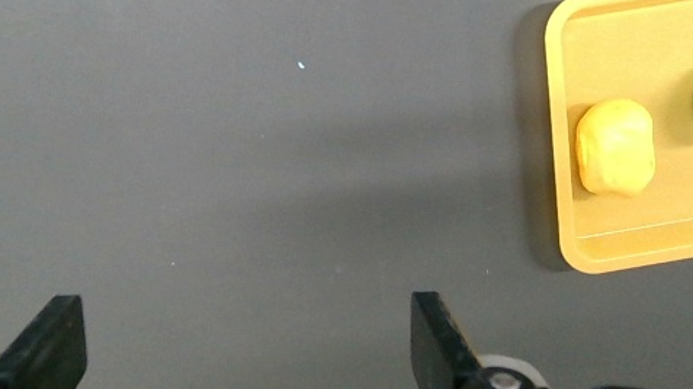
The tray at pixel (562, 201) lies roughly 44.7cm from the fingertips.
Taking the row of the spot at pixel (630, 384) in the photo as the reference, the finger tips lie above it.
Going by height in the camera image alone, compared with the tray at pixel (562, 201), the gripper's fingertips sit lower.
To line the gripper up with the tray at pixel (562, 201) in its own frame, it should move 26.8cm to the right and 4.6cm down.
